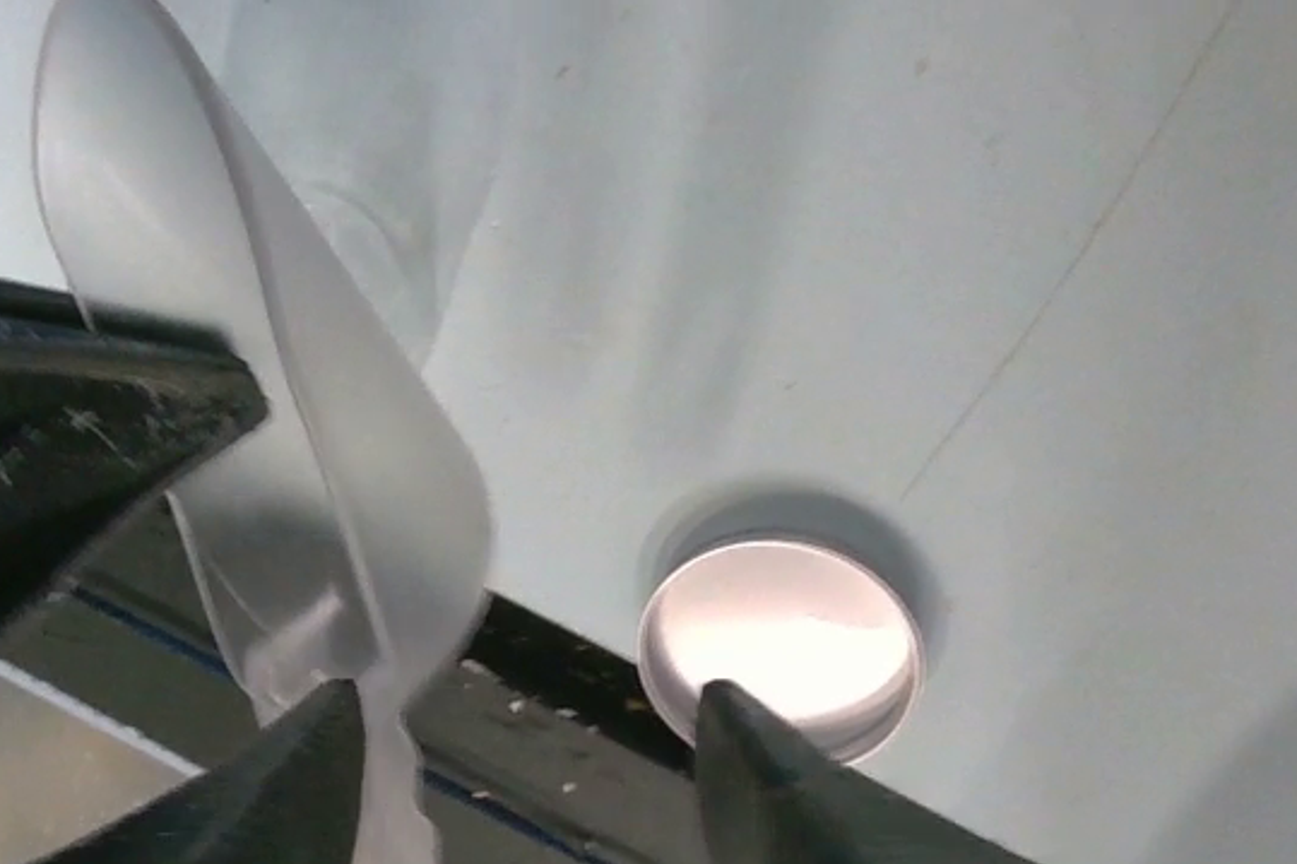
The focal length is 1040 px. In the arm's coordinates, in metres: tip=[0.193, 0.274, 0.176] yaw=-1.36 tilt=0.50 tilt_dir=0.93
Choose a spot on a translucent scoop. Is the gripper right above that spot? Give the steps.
Translucent scoop: pixel (333, 523)
Spot straight below the gripper: (738, 354)
Offset right in the image: about -0.045 m
Offset up in the image: about 0.009 m (measured parallel to the ground, though from here the point appears below the landing spot)
Image right, in the arm's axes = (cos(yaw), sin(yaw)) = (cos(-1.36), sin(-1.36)) = (0.209, -0.978)
Image up, in the arm's axes = (-sin(yaw), cos(yaw)) = (0.978, 0.209)
Move = offset right * image right + offset up * image up = -0.045 * (0.209, -0.978) + 0.009 * (0.978, 0.209) = (-0.001, 0.046) m
Target = tip + move = (0.193, 0.274) + (-0.001, 0.046) = (0.192, 0.320) m
Length of the move = sqrt((-0.001)^2 + 0.046^2) = 0.046 m
Lined up (within 0.02 m)? 0.046 >= 0.02, so no
